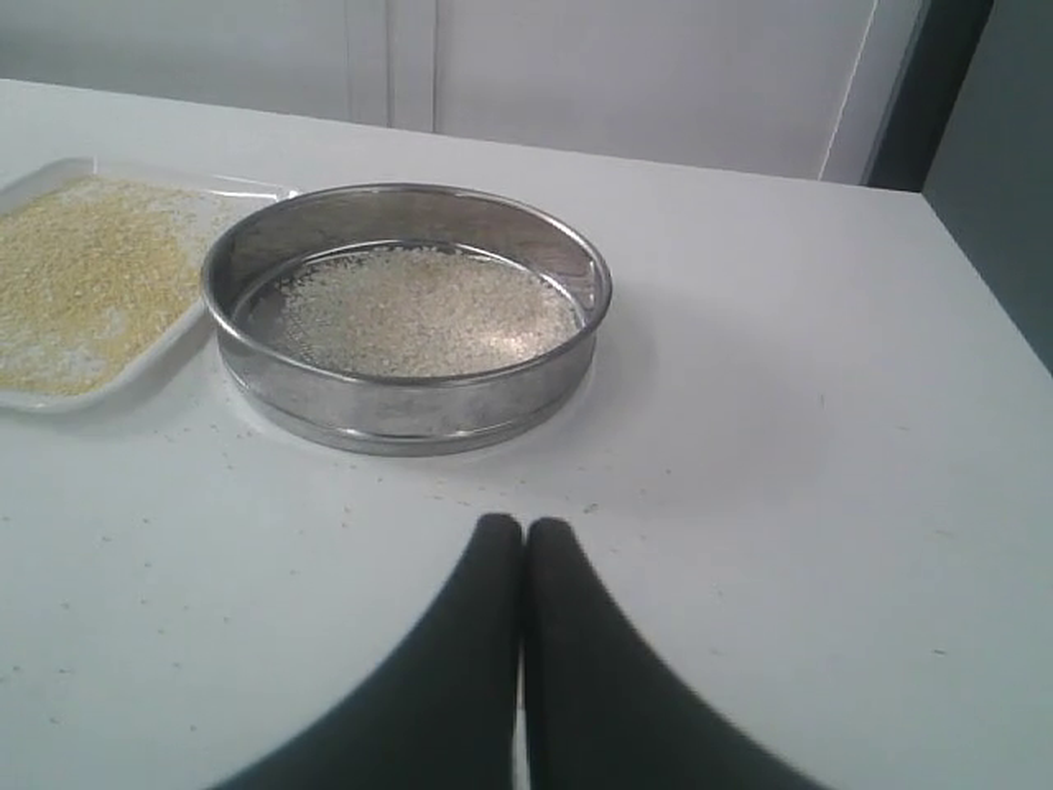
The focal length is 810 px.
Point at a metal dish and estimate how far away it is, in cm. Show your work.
Location: (379, 415)
Opposite edges: (216, 320), (601, 320)
Size in the image = 601 - 216 = 385 px
Actual size ≈ 17.9 cm
Distance = focal length · actual size / size in the image = 810 · 17.9 / 385 = 37.7 cm
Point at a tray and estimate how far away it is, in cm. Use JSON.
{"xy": [218, 201], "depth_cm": 56.0}
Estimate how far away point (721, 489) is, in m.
0.373
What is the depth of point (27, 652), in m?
0.278
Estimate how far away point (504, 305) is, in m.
0.469
